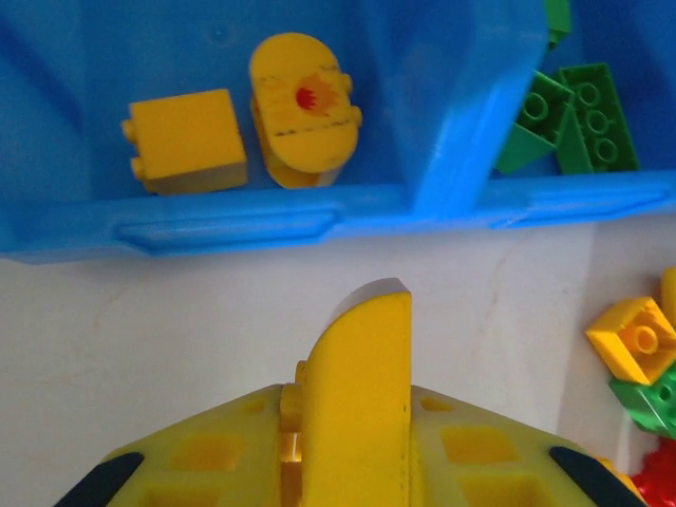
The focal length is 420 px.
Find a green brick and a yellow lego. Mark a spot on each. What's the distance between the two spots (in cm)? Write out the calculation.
Green brick: pixel (536, 132), depth ≈ 18.9 cm
Yellow lego: pixel (186, 139), depth ≈ 16.0 cm
Gap across the image ≈ 15.0 cm
Depth gap = 18.9 − 16.0 = 2.9 cm
Total distance = √(gap across the image² + depth gap²) = √(15.0² + 2.9²) = 15.3 cm
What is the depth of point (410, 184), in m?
0.146
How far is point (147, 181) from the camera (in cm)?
15.7
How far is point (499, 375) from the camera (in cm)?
21.0
